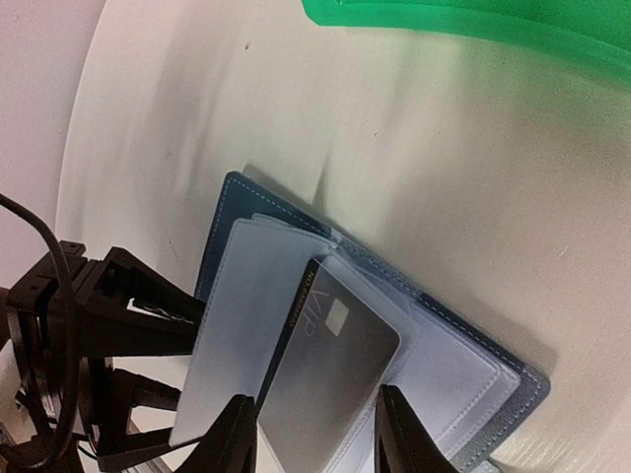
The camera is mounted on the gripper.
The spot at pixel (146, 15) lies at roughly 9.4 in from the camera.
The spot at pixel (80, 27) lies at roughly 12.6 in from the camera.
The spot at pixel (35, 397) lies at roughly 4.0 in from the camera.
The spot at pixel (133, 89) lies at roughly 9.5 in from the camera.
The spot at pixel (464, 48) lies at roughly 4.0 in from the camera.
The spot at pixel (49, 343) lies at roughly 4.0 in from the camera.
